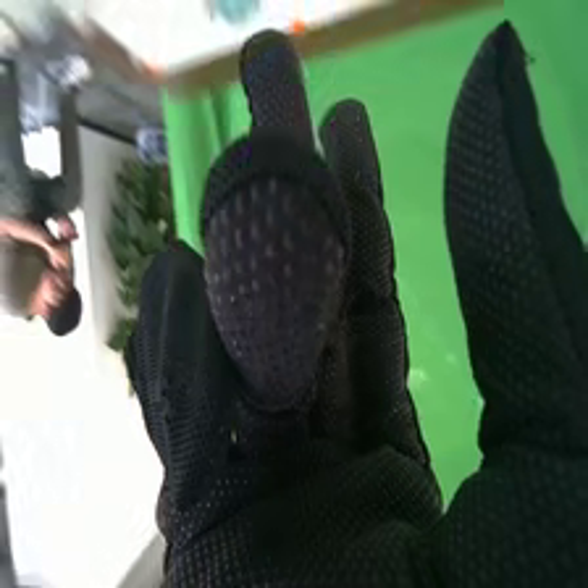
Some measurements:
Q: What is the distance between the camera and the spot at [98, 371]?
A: 266 cm
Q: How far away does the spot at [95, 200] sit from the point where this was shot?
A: 262 cm
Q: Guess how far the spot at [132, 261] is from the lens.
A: 273 cm
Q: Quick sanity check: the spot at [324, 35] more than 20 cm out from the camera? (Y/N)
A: Y
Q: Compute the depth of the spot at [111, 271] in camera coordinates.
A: 276 cm
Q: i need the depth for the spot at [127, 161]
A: 282 cm
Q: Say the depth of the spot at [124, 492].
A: 282 cm
